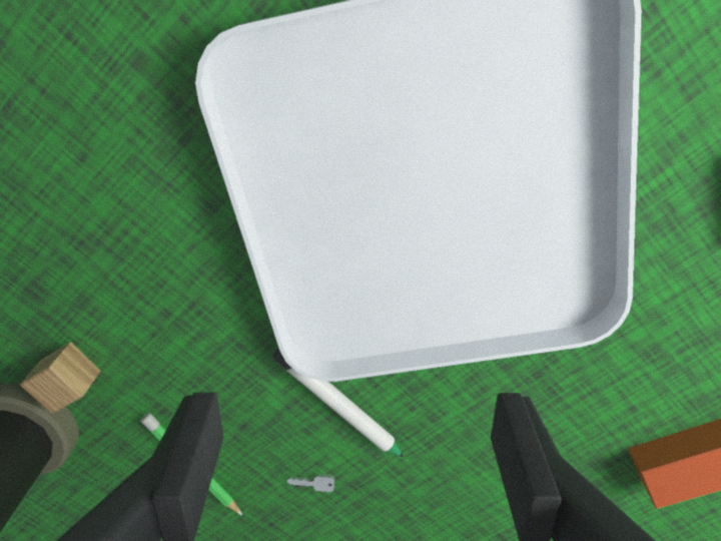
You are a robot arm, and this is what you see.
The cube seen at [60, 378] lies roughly 347 mm from the fingertips.
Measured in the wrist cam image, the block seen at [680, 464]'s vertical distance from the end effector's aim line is 241 mm down.
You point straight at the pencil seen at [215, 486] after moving 130 mm left and 305 mm down.
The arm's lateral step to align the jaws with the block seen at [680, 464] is 259 mm right.
